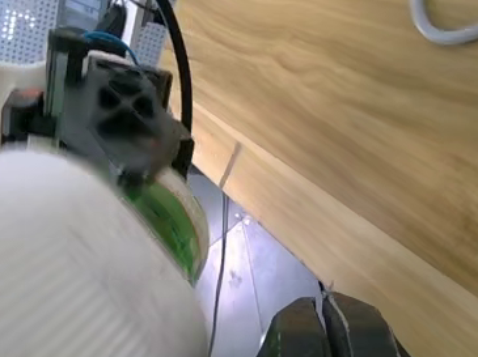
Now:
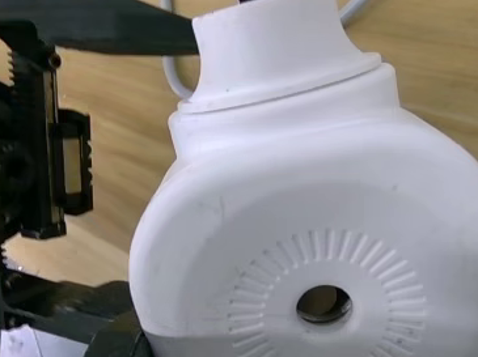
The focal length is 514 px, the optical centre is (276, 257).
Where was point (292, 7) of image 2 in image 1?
moved
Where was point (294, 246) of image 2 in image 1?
moved
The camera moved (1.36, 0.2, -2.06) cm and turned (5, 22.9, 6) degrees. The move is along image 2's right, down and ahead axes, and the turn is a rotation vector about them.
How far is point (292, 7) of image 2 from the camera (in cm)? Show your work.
In image 1: it moved, so can't triangulate
Estimated depth ~ 6.9 cm
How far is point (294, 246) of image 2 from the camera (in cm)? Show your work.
In image 1: it moved, so can't triangulate
Estimated depth ~ 7.3 cm
